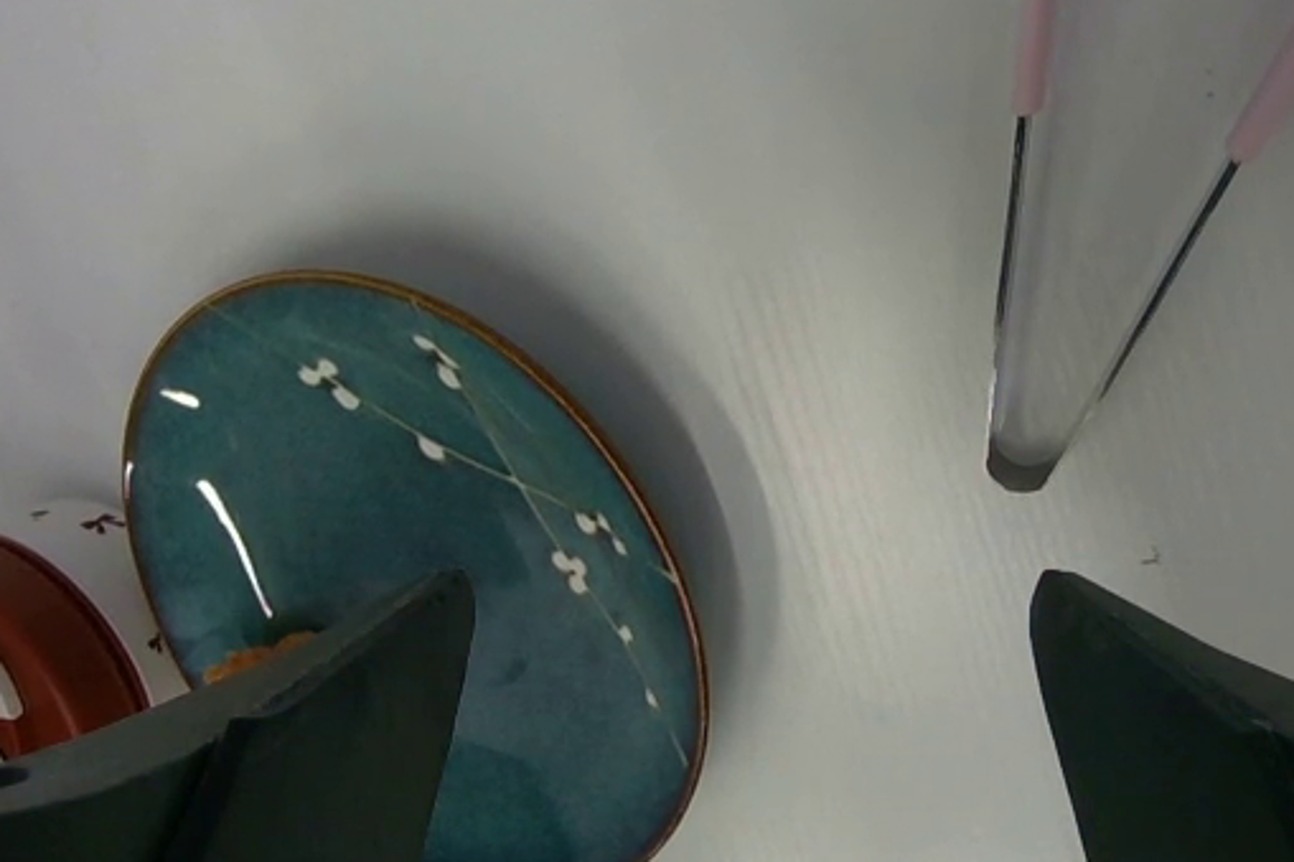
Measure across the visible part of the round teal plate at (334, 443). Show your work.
Physical span ≈ 20.7 cm
Opposite edges: (161, 346), (684, 806)
Apparent span = √((684 − 161)² + (806 − 346)²) = 697 px
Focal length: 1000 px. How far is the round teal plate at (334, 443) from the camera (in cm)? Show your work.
Depth = focal length × physical span ÷ apparent span = 1000 × 20.7 ÷ 697 = 29.7 cm
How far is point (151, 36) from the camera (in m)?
0.291
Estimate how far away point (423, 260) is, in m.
0.284
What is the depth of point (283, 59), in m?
0.277
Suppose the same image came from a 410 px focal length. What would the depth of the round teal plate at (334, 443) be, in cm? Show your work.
Depth = focal length × physical span ÷ apparent span = 410 × 20.7 ÷ 697 = 12.2 cm
